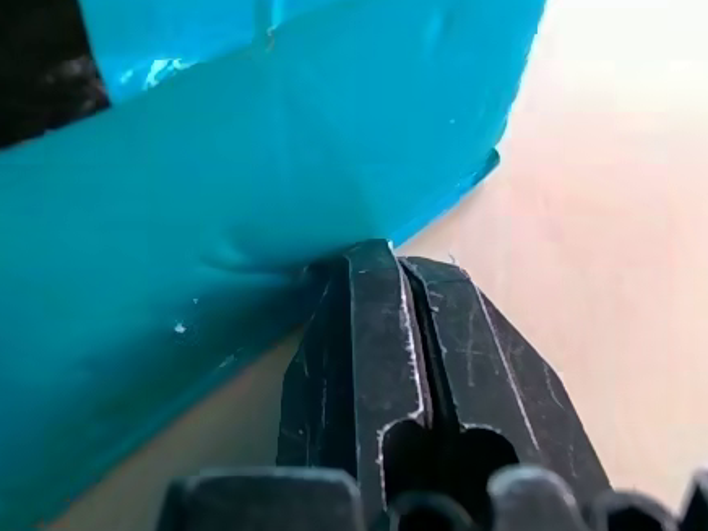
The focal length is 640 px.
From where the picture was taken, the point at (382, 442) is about 2.3 inches away.
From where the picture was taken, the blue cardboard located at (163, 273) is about 2.8 inches away.
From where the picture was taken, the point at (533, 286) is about 4.8 inches away.
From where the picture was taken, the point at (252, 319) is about 3.6 inches away.
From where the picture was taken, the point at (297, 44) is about 2.5 inches away.
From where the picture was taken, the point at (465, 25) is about 3.1 inches away.
